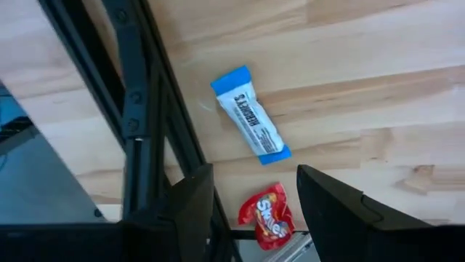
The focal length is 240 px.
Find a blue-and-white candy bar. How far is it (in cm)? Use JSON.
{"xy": [251, 125], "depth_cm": 20.3}
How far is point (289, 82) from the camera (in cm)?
19.2
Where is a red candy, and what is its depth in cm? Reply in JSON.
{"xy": [267, 216], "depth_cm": 25.8}
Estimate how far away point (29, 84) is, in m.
0.241
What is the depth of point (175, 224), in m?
0.057
